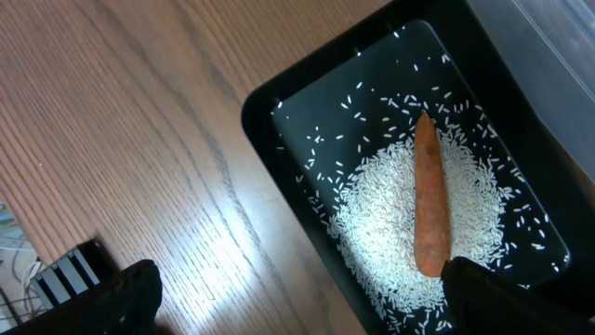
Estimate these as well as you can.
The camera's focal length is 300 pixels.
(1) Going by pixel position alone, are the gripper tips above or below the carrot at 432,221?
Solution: below
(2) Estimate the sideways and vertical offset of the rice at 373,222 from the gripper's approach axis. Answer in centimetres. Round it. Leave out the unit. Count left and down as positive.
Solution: [-6, 8]
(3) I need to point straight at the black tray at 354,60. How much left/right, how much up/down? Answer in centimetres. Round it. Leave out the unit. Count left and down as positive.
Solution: [-5, -4]
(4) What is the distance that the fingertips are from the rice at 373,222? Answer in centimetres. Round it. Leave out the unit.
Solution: 18
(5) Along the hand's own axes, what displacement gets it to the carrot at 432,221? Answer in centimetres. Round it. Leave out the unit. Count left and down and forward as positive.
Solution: [-10, 7, 12]
